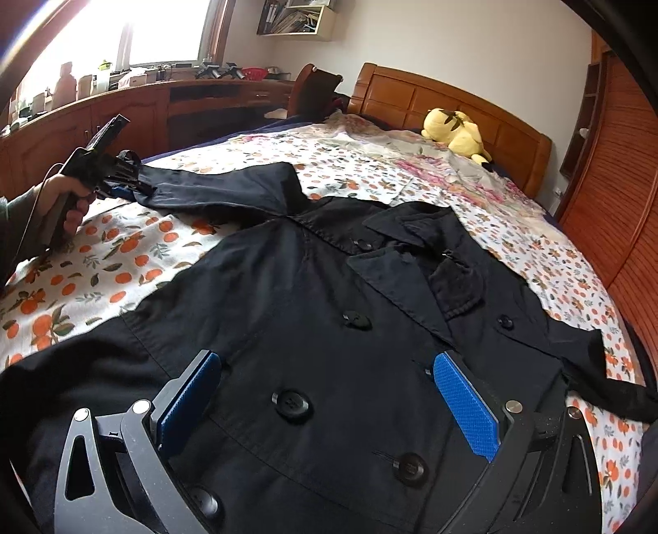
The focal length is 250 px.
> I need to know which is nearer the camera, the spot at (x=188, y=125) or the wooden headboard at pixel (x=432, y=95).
spot at (x=188, y=125)
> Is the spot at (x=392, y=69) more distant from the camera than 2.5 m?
No
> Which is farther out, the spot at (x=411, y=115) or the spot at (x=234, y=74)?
spot at (x=411, y=115)
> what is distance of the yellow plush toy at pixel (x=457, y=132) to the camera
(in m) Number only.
1.28
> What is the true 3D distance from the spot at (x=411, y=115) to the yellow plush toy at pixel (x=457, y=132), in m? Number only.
0.41
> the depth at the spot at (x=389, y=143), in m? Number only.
1.26
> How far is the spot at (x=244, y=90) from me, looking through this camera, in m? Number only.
1.13
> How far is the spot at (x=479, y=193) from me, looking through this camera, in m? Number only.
0.90
